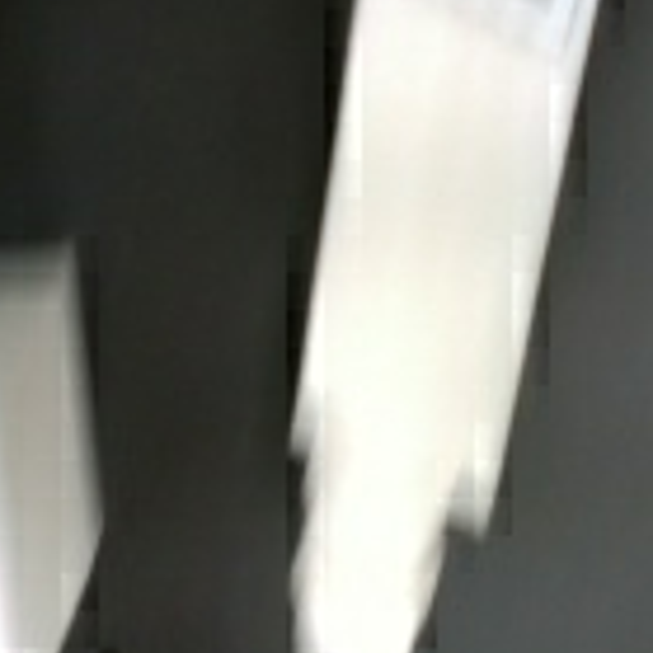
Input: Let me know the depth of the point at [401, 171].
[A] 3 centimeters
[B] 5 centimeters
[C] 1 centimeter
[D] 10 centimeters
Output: D
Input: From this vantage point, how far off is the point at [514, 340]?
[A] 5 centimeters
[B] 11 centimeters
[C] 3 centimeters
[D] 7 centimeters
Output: B
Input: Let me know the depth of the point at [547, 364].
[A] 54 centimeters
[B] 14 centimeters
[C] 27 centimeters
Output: B
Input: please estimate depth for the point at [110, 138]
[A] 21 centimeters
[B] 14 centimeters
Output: B
